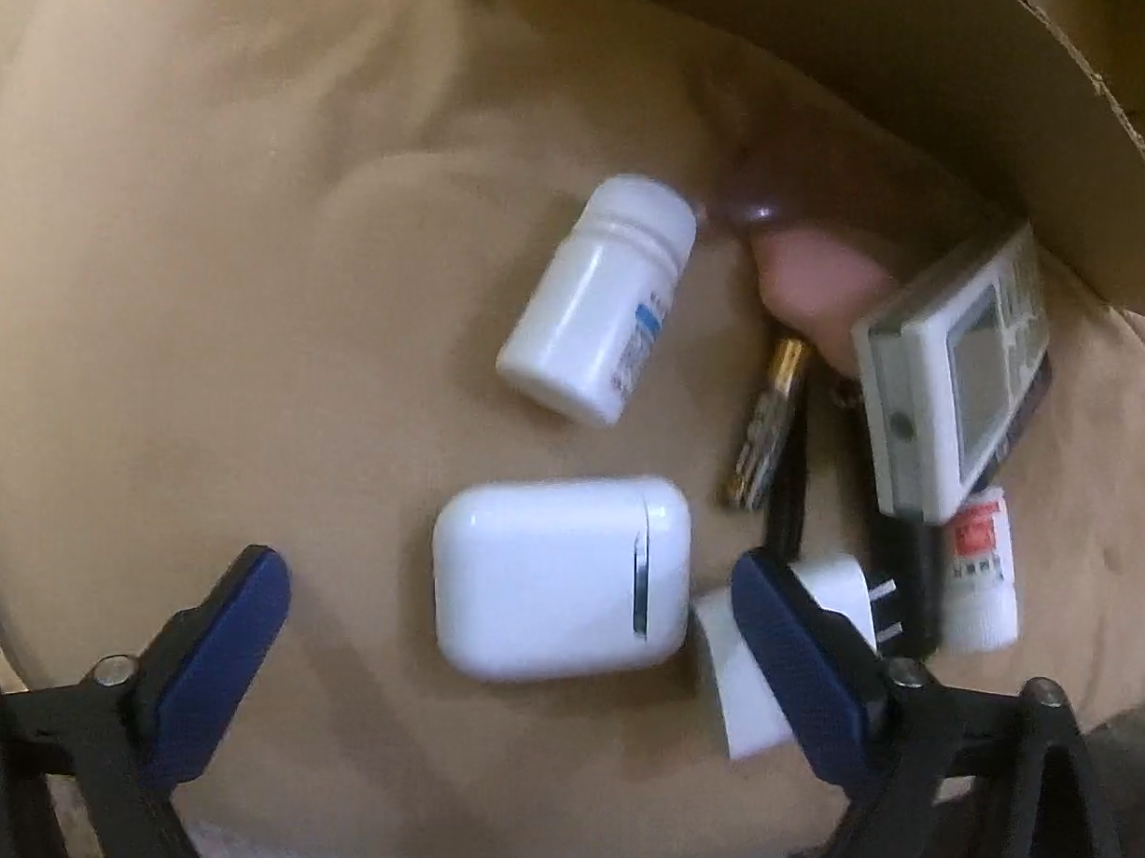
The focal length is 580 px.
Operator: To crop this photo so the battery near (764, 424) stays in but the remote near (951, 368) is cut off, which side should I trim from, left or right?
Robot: Right.
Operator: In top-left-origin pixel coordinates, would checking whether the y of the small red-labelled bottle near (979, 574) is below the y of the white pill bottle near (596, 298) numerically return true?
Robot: No.
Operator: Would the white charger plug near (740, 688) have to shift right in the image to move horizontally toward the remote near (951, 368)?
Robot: Yes.
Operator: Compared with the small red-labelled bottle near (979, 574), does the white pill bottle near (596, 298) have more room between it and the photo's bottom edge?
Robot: Yes.
